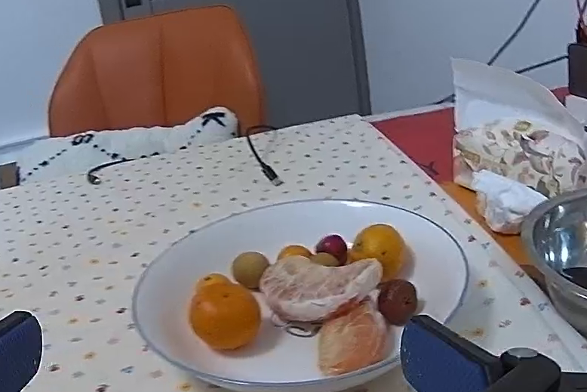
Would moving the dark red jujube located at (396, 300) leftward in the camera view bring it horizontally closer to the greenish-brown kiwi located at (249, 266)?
Yes.

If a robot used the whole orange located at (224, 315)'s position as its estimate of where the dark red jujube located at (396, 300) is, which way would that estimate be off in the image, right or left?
Left.

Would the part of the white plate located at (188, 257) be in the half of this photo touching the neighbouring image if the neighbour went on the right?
No.

